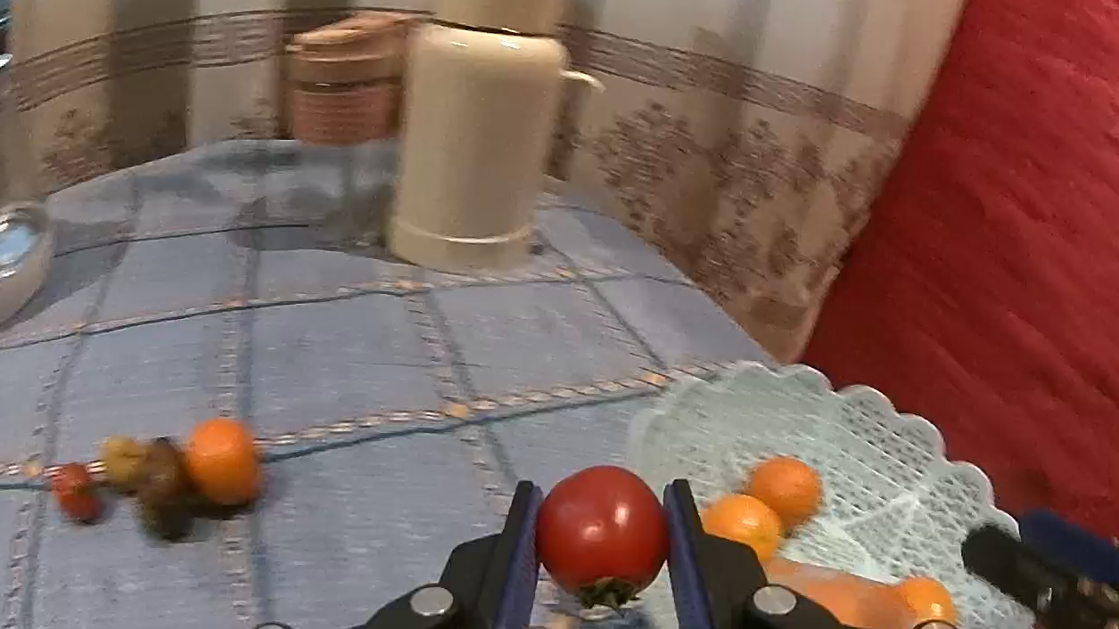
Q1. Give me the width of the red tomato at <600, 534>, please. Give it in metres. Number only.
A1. 0.028

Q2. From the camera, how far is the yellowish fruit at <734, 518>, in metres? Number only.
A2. 0.224

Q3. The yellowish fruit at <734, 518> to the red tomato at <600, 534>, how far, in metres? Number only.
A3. 0.137

